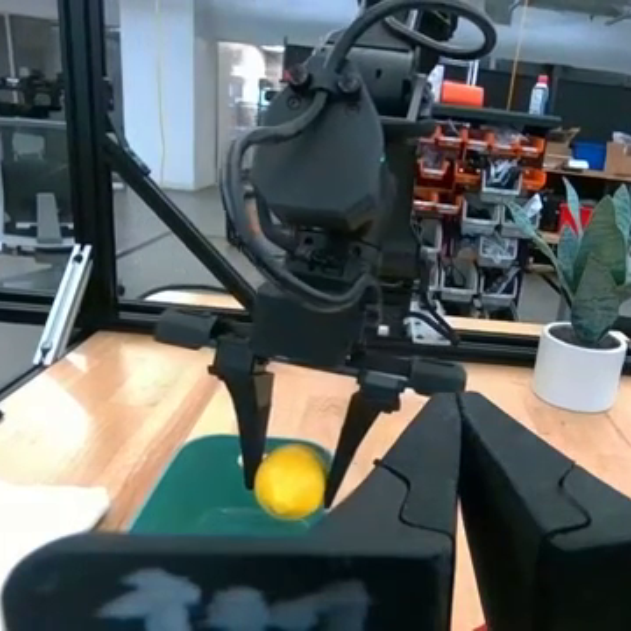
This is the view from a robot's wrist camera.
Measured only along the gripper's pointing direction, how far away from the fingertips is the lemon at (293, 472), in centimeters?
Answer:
approximately 17.9 centimeters
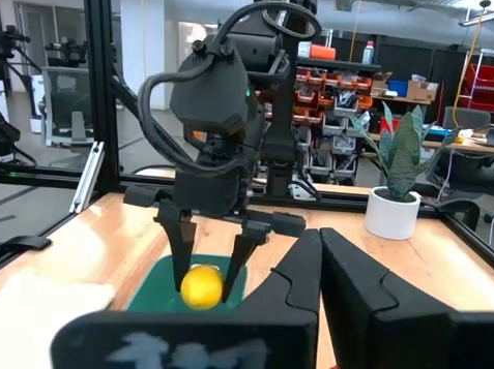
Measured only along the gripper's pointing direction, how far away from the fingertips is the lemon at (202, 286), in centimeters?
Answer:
approximately 16.9 centimeters
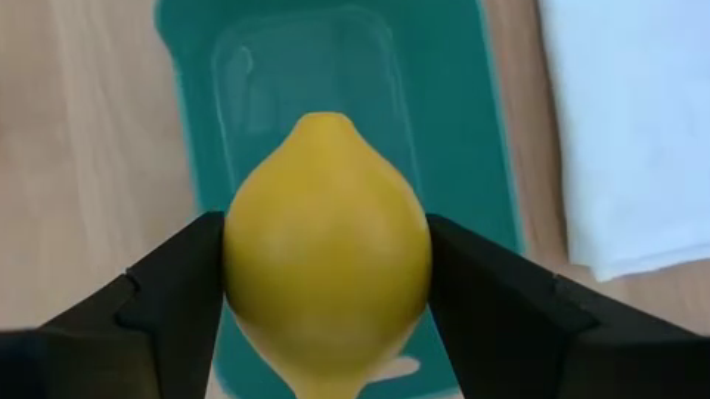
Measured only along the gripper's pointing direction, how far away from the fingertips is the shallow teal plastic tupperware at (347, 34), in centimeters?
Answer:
approximately 11.5 centimeters
